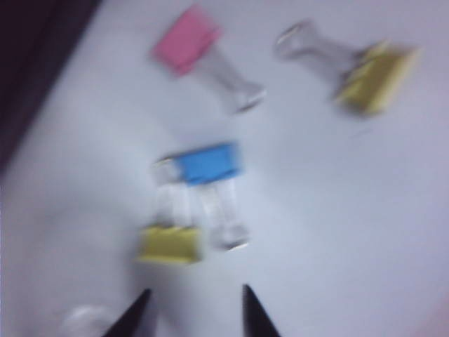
Question for the scene: gripper goes 7 cm ahead in its facing direction — is the blue clip @ (212, 164) still beyond it? Write 1 for yes and 0 for no. 0
In the wrist camera, up or down from the end effector centerline, how far is the blue clip @ (212, 164)? up 1.4 cm
How far does the blue clip @ (212, 164) sit to either side of the jaws? right 0.1 cm
